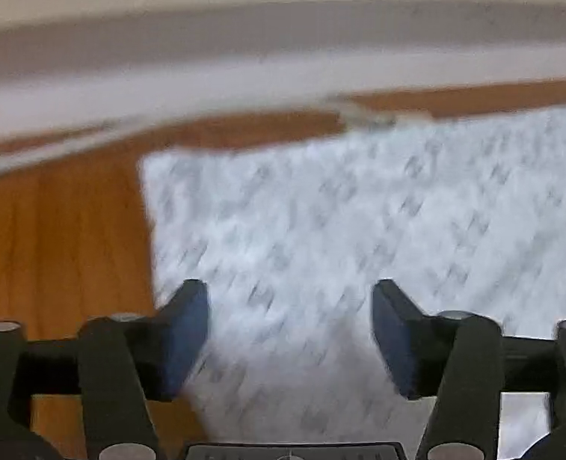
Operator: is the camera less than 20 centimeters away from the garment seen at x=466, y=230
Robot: nope
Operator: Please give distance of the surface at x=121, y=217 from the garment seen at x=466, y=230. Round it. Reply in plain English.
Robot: Taking depth into account, the surface at x=121, y=217 and the garment seen at x=466, y=230 are 18 centimeters apart.
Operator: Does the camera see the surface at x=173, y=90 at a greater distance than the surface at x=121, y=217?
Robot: yep
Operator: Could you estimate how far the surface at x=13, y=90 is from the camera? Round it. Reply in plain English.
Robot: Relative to the camera, the surface at x=13, y=90 sits at a depth of 31 centimeters.
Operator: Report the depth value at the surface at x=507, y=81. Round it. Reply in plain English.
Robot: Looking through the camera, the surface at x=507, y=81 is about 45 centimeters away.
